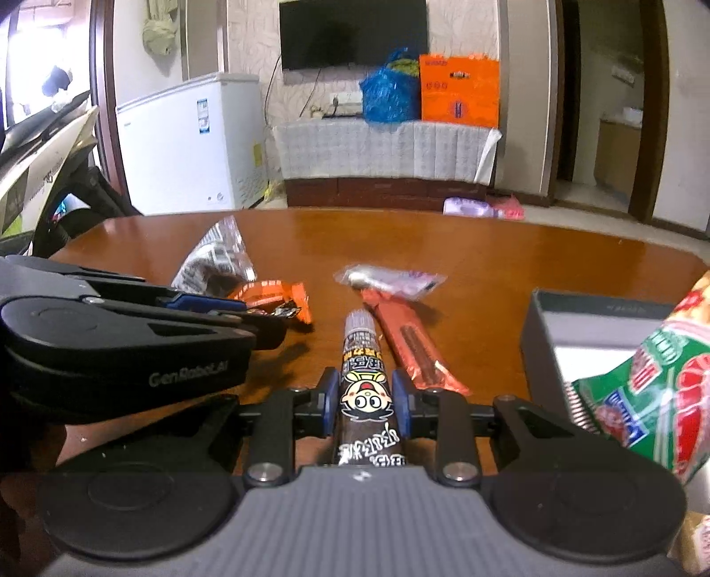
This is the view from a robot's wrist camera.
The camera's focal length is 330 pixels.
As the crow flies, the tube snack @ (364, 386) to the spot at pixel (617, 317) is 7.5 inches.
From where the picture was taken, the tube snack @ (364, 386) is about 5.0 inches away.
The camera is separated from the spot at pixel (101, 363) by 2.5 inches.
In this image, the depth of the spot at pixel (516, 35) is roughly 55.7 inches.
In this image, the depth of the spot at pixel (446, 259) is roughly 12.8 inches.
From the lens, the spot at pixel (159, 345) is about 3.2 inches away.
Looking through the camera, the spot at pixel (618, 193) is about 93.5 inches away.
